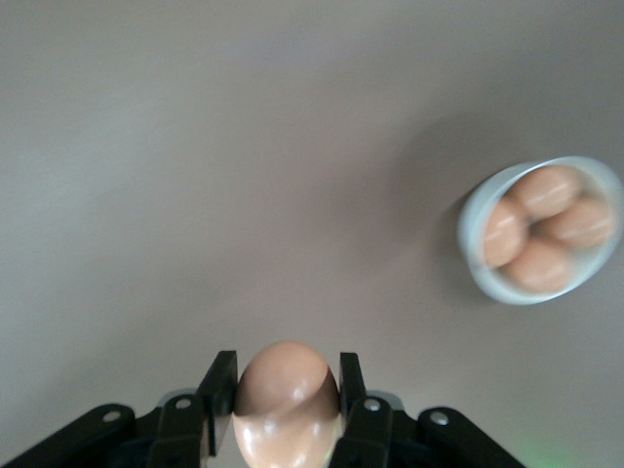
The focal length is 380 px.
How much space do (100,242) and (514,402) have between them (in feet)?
1.45

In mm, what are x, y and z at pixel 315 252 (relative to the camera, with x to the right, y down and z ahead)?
(1, 14, 322)

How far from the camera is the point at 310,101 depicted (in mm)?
280

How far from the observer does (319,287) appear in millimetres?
334

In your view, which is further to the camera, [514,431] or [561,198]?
[514,431]

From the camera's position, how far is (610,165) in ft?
1.07

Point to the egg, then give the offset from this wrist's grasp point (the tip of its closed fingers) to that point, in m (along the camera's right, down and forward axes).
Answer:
(285, 398), offset (0.000, -0.002, -0.031)

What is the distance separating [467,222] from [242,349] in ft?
0.75

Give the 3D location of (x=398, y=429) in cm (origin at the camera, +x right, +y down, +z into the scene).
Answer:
(2.5, 5.7, 11.0)

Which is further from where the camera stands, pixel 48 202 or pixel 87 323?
pixel 87 323

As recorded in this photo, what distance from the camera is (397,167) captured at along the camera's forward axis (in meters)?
0.30

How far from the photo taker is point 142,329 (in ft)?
1.08

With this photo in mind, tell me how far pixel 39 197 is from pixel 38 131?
5.0 centimetres

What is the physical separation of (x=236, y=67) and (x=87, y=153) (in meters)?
0.13

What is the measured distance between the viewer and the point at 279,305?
0.34 m

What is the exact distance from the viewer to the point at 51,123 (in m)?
0.27

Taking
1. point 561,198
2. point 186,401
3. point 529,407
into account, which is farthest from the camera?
point 529,407

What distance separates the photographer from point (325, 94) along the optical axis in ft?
0.92
